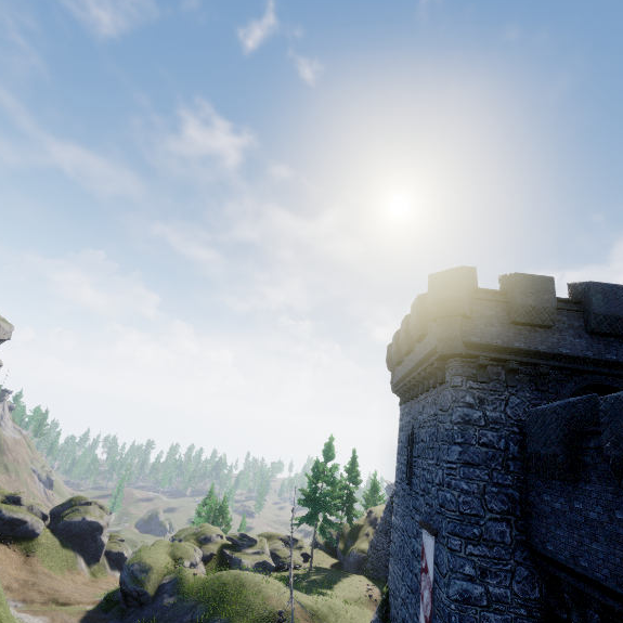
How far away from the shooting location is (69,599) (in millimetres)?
26038

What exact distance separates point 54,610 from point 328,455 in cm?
2364

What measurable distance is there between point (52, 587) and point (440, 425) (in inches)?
1359

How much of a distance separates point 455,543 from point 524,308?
789cm

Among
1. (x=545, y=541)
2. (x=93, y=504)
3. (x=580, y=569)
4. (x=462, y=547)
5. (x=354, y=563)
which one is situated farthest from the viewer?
(x=93, y=504)

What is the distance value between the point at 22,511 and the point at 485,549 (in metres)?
39.5

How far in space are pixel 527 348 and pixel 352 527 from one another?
122ft

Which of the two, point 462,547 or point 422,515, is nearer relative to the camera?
point 462,547

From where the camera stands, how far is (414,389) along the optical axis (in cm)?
1771

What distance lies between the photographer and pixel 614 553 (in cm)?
712

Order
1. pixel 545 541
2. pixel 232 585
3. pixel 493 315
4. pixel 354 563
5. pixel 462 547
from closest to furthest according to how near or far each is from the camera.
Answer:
pixel 545 541 → pixel 462 547 → pixel 493 315 → pixel 232 585 → pixel 354 563

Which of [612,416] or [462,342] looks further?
[462,342]

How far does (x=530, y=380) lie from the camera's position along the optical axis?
11886mm

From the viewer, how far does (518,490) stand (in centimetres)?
1071

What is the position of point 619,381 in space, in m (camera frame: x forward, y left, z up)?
(11.66, -10.50, -2.42)

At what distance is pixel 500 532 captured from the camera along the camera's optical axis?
10.3 meters

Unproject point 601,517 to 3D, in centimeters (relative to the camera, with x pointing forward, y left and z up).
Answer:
(758, -647, -460)

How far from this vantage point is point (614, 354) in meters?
11.6

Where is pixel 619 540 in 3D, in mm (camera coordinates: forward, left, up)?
(7065, -6401, -4763)

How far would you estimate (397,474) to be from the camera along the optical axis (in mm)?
19218

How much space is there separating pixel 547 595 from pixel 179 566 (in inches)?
983

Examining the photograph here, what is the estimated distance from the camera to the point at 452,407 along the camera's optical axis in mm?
11907

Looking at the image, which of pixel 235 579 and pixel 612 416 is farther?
pixel 235 579
